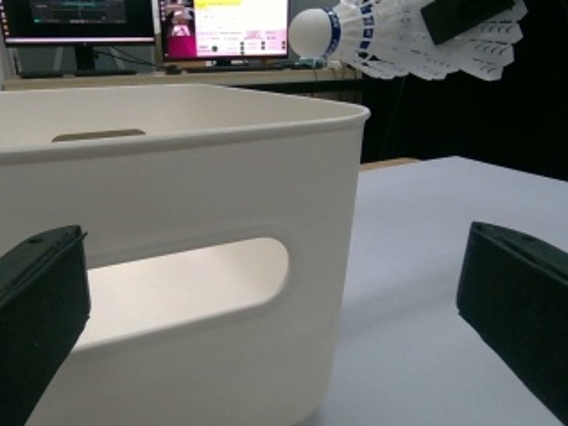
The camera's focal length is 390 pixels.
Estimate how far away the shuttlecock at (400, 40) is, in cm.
22.2
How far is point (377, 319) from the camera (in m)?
0.265
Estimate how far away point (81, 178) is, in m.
0.102
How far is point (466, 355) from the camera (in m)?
0.230
